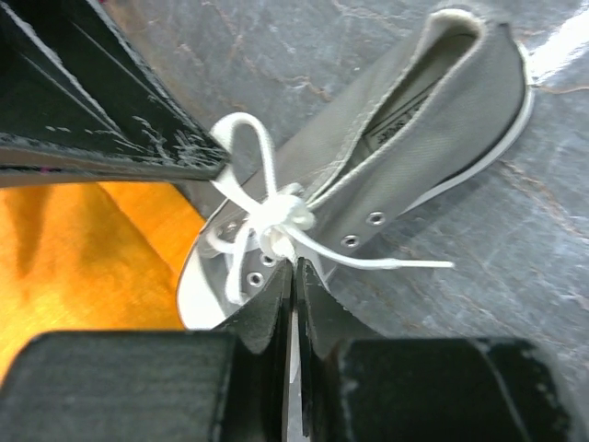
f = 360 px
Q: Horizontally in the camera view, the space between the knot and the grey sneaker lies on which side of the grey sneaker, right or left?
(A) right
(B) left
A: B
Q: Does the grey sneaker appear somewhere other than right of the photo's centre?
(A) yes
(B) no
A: B
